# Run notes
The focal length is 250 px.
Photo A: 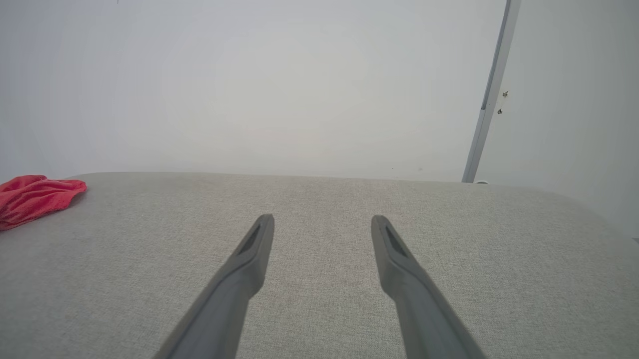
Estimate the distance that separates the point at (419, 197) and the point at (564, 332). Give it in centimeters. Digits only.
21.2
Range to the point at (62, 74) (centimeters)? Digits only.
58.3
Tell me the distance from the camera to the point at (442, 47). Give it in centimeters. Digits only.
46.7
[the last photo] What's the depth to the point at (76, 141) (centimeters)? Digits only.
67.3
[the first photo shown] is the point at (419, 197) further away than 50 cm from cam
Nope.
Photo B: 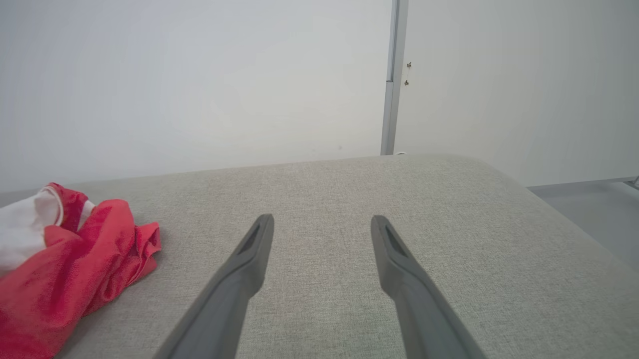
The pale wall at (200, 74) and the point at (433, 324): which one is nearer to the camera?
point at (433, 324)
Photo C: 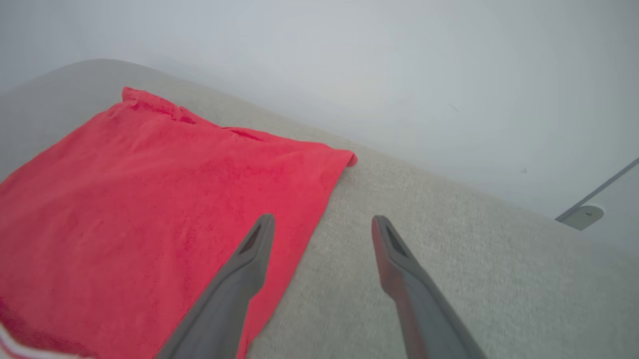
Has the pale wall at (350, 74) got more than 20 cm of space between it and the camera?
Yep.
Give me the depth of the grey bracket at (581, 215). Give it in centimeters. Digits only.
38.9
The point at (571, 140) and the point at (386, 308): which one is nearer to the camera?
point at (386, 308)
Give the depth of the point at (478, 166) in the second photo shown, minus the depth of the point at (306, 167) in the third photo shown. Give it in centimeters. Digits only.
11.3
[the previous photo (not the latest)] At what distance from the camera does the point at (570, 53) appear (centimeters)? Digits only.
57.6
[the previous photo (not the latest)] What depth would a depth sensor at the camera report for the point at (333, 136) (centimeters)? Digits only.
56.6
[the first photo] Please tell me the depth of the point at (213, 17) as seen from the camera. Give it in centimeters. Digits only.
48.8
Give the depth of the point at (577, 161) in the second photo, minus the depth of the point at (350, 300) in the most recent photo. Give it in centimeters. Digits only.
55.0
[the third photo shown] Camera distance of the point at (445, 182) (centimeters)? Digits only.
29.8
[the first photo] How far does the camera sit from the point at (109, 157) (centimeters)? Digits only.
67.9
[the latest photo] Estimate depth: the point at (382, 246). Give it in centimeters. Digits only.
9.5
